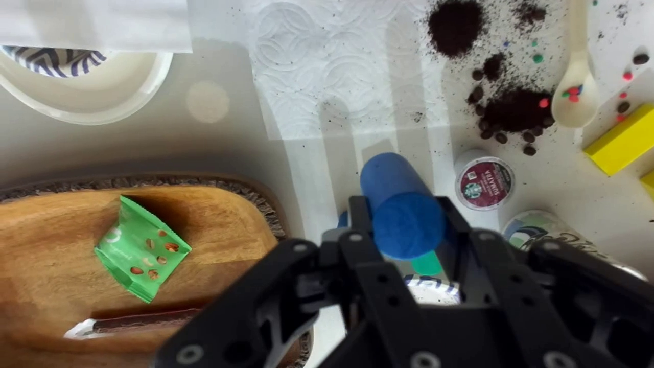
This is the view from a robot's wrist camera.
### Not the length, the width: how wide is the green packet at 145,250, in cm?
The width of the green packet at 145,250 is 7.8 centimetres.

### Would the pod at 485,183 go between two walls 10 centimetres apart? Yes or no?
Yes.

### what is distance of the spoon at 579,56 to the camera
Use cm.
In camera coordinates, the spoon at 579,56 has a depth of 30.0 centimetres.

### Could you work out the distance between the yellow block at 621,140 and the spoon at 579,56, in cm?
The spoon at 579,56 lies at a distance from the yellow block at 621,140 of about 8.2 centimetres.

